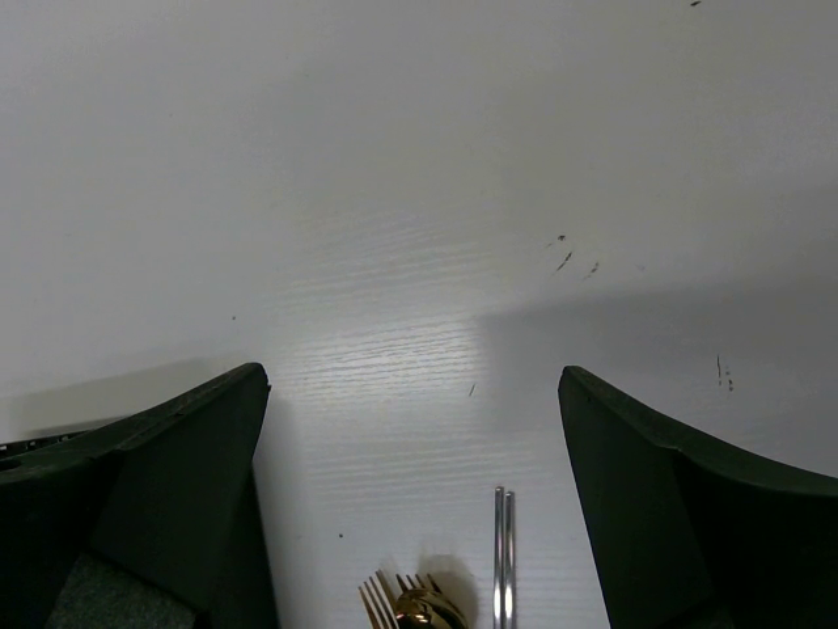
Prompt: Is the gap between the fingertips and the grey stick at [499, 562] smaller than 0.2 m? True or false?
Response: true

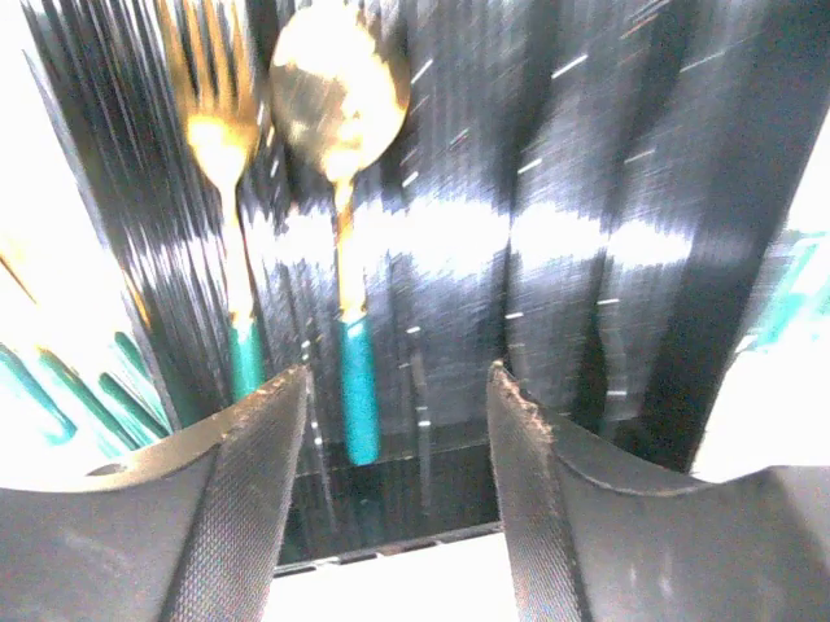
Prompt: Is the gap between the fingertips and the fork at [223, 144] smaller than 0.07 m? True or false?
Response: false

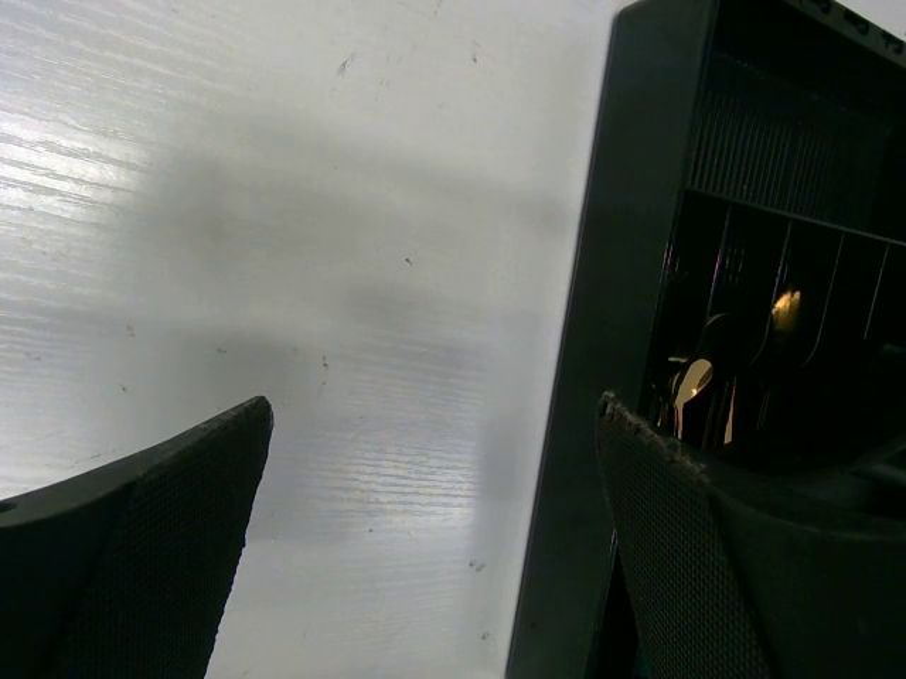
Prompt: Is the gap between the fingertips and the tray at [595, 354] smaller than 0.046 m? True or false?
Response: false

